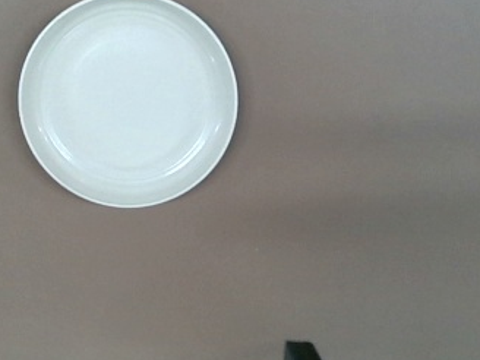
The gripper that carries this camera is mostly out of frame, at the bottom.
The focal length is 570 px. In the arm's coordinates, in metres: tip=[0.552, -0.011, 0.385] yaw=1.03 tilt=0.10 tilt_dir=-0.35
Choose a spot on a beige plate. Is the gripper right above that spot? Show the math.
Beige plate: pixel (128, 98)
Going straight down, the gripper lands at: (135, 122)
Offset right in the picture ≈ -0.007 m
Offset up in the picture ≈ 0.023 m
Picture right, in the arm's axes = (cos(yaw), sin(yaw)) = (cos(1.03), sin(1.03)) = (0.515, 0.857)
Picture up, in the arm's axes = (-sin(yaw), cos(yaw)) = (-0.857, 0.515)
Move = offset right × picture right + offset up × picture up = -0.007 × (0.515, 0.857) + 0.023 × (-0.857, 0.515) = (-0.023, 0.006) m
Target = tip + move = (0.552, -0.011) + (-0.023, 0.006) = (0.529, -0.005) m
Length of the move = √((-0.023)² + 0.006²) = 0.024 m
Lined up (within 0.02 m)? 0.024 ≥ 0.02, so no
